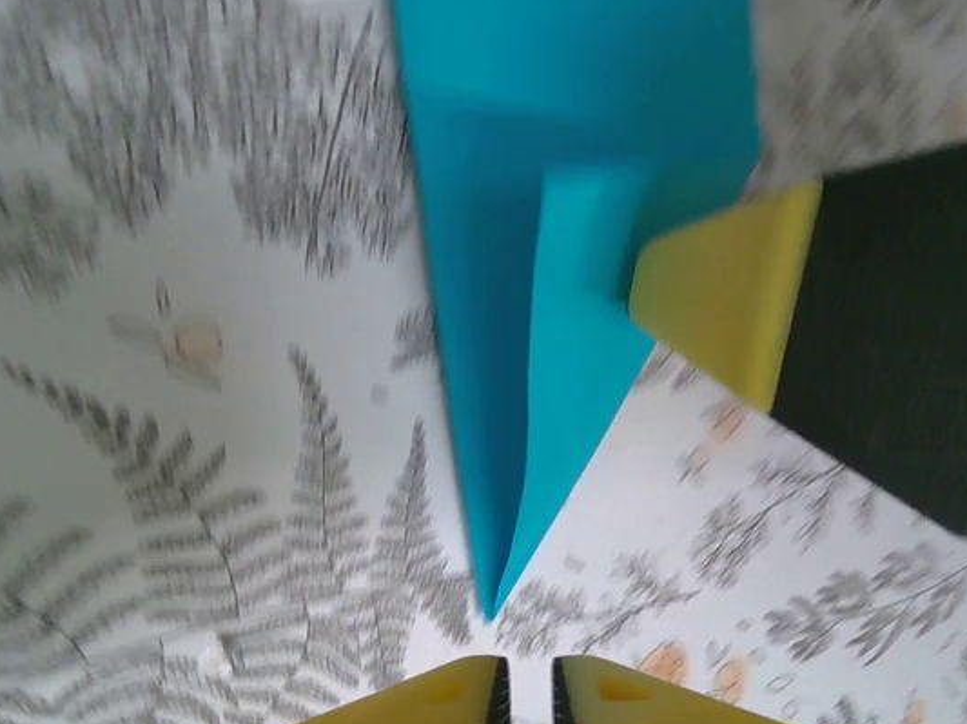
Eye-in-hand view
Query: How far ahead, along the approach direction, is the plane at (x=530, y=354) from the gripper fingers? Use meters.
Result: ~0.070m
